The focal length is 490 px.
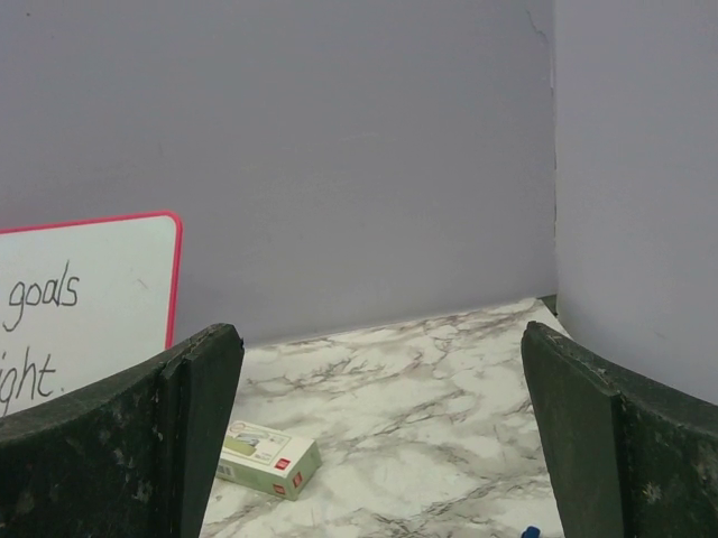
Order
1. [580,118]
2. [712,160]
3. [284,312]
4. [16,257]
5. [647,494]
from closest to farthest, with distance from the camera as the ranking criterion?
1. [647,494]
2. [712,160]
3. [580,118]
4. [16,257]
5. [284,312]

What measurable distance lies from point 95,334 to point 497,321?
535mm

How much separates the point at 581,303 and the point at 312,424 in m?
0.417

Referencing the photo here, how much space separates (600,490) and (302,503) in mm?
460

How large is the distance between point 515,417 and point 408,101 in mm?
428

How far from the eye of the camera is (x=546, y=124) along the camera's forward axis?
26.54 inches

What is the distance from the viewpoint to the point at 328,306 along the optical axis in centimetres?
77.3

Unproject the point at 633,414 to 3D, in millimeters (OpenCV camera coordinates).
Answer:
(46, 24, 77)

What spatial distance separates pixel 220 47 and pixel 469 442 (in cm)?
56.2

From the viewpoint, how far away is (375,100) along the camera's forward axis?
2.147 ft

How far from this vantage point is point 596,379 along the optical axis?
0.298 ft

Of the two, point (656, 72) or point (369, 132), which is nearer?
point (656, 72)

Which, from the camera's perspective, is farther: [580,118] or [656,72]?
[580,118]

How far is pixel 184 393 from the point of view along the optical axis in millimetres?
107

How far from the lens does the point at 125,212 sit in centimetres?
70.3

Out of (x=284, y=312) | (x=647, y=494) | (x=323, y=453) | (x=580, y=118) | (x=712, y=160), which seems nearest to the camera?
(x=647, y=494)

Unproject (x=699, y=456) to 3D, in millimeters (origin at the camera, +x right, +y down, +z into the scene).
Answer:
(44, 24, 59)

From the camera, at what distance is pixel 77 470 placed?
0.075 m

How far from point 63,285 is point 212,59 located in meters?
0.333

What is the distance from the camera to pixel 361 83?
645 millimetres

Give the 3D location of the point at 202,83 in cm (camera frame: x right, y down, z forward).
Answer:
(-20.0, -23.8, 64.0)

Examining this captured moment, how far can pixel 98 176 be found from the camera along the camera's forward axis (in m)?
0.682
